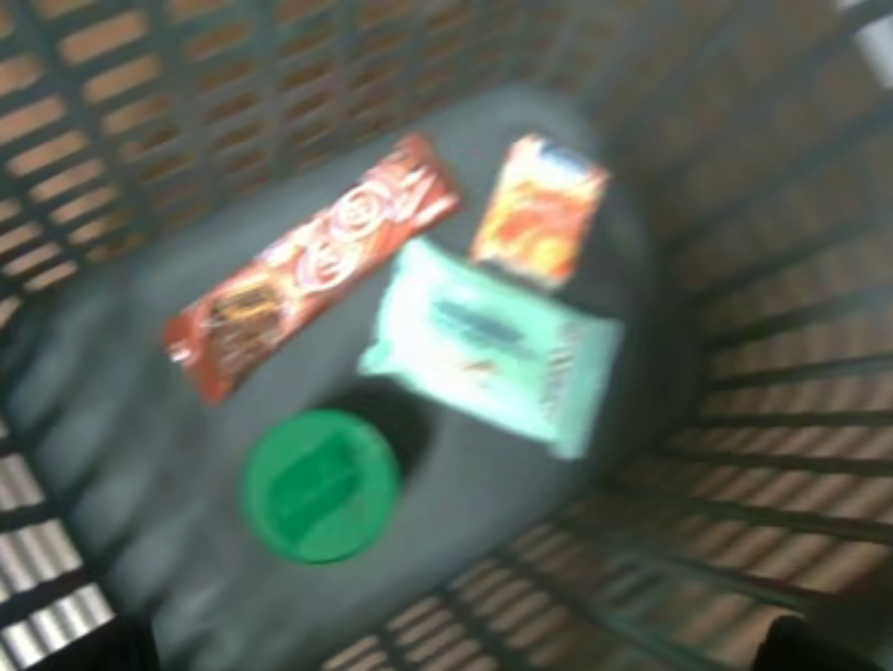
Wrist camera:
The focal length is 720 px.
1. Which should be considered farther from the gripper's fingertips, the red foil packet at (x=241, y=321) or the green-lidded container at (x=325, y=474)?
the red foil packet
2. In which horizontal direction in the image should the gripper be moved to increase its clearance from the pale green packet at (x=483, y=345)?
left
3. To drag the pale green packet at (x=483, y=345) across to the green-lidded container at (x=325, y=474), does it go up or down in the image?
down
